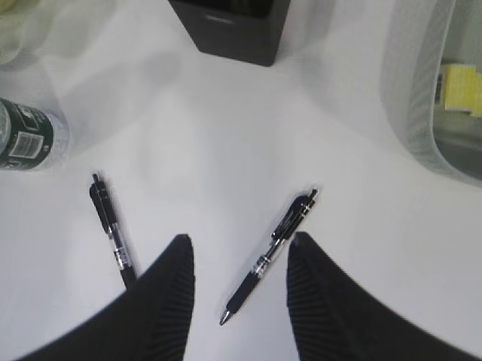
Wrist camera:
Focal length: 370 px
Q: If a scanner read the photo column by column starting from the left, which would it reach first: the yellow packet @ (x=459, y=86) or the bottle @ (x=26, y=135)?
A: the bottle
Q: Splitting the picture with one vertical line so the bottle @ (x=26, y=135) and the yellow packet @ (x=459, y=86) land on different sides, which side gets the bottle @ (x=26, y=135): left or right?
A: left
